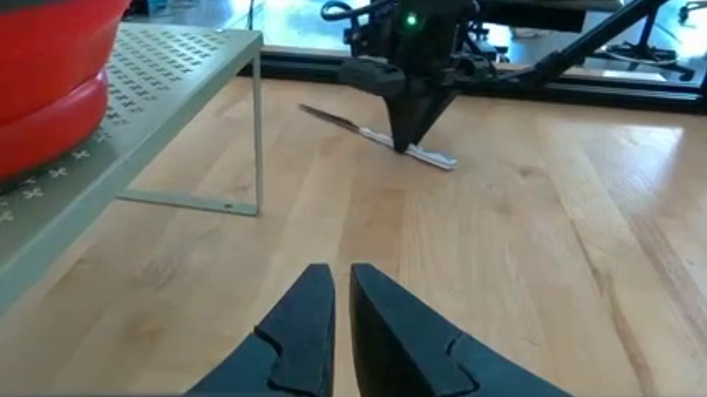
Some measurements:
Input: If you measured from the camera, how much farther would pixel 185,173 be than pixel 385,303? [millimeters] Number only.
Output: 427
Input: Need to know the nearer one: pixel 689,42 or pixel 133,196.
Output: pixel 133,196
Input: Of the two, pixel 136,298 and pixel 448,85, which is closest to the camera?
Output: pixel 136,298
